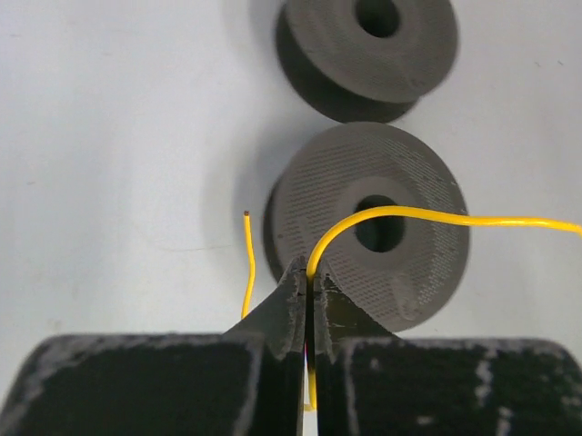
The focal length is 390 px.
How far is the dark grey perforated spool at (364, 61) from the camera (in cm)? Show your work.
Real span ~ 19.0 cm
Edge pixels: (280, 61), (453, 61)
Span in pixels = 453 - 280 = 173 px
Distance from the camera = focal length * real span / span in pixels = 390 * 19.0 / 173 = 42.8 cm
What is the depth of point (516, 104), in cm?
53.2
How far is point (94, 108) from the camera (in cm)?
37.2
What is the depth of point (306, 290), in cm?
10.8
